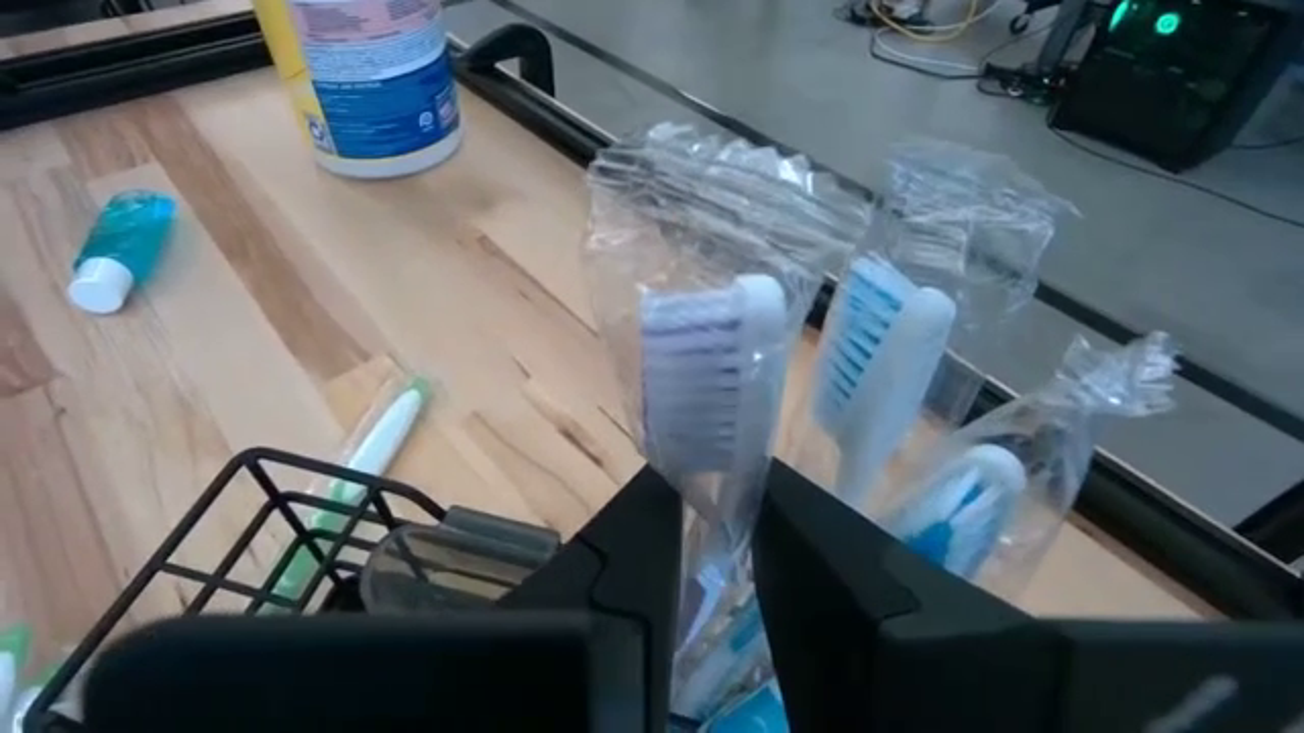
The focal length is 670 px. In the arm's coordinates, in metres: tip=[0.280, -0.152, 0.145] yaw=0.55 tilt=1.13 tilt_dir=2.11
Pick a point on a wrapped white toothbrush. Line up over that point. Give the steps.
Wrapped white toothbrush: at (701, 357)
Where the gripper would land: (716, 482)
Offset right in the image ≈ -0.005 m
Offset up in the image ≈ -0.003 m
Image right, in the arm's axes = (cos(yaw), sin(yaw)) = (cos(0.55), sin(0.55)) = (0.853, 0.523)
Image up, in the arm's axes = (-sin(yaw), cos(yaw)) = (-0.523, 0.853)
Move = offset right × image right + offset up × image up = -0.005 × (0.853, 0.523) + (-0.003) × (-0.523, 0.853) = (-0.003, -0.005) m
Goal = tip + move = (0.280, -0.152) + (-0.003, -0.005) = (0.277, -0.157) m
Length of the move = √((-0.003)² + (-0.005)²) = 0.006 m
Lined up before moving (within 0.02 m)? 0.006 < 0.02, so yes
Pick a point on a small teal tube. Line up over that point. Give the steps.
Small teal tube: at (113, 243)
Where the gripper would land: (716, 482)
Offset right in the image ≈ -0.311 m
Offset up in the image ≈ 0.243 m
Image right, in the arm's axes = (cos(yaw), sin(yaw)) = (cos(0.55), sin(0.55)) = (0.853, 0.523)
Image up, in the arm's axes = (-sin(yaw), cos(yaw)) = (-0.523, 0.853)
Move = offset right × image right + offset up × image up = -0.311 × (0.853, 0.523) + 0.243 × (-0.523, 0.853) = (-0.392, 0.045) m
Goal = tip + move = (0.280, -0.152) + (-0.392, 0.045) = (-0.112, -0.107) m
Length of the move = √((-0.392)² + 0.045²) = 0.395 m
Lined up before moving (within 0.02 m)? 0.395 ≥ 0.02, so no
